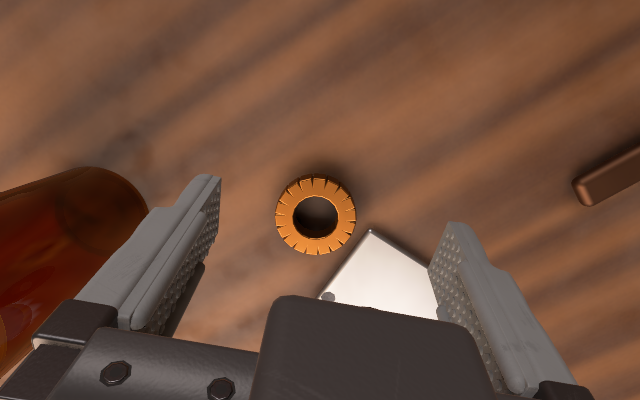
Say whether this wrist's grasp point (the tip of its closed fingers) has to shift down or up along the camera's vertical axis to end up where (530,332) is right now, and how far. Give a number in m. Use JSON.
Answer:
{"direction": "down", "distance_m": 0.026}

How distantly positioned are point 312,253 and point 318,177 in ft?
0.17

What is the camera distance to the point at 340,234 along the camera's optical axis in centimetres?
23.6

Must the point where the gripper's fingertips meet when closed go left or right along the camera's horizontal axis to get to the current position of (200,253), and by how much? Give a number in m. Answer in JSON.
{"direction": "left", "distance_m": 0.049}

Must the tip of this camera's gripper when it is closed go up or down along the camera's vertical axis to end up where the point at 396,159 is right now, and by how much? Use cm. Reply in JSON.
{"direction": "up", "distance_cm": 3.7}

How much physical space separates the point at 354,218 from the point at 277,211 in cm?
4.9

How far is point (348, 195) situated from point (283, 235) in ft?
0.16

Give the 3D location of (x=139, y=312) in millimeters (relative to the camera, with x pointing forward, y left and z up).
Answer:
(86, 42, -26)

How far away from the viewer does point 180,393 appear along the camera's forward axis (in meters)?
0.06

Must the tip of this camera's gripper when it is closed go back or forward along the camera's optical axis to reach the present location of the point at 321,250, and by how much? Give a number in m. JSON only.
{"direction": "forward", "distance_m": 0.082}

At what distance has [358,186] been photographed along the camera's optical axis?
241 mm

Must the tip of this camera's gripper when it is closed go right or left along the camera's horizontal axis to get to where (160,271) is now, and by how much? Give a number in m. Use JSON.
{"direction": "left", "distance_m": 0.047}

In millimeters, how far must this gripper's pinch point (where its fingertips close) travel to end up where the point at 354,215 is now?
77

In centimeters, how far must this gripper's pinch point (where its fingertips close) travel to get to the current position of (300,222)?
9.3

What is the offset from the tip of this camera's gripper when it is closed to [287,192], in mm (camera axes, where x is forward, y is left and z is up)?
(71, 25, 16)

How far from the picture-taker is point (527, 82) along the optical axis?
0.724 feet

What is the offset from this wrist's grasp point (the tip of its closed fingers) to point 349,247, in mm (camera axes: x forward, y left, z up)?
(97, -16, -22)

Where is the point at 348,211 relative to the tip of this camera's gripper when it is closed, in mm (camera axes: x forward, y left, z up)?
(74, -14, 4)

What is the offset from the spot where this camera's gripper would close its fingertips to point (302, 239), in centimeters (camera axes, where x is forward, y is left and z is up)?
(8.0, 1.6, -1.4)

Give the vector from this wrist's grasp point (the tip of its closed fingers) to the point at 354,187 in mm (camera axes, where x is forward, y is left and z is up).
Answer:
(84, -18, 19)
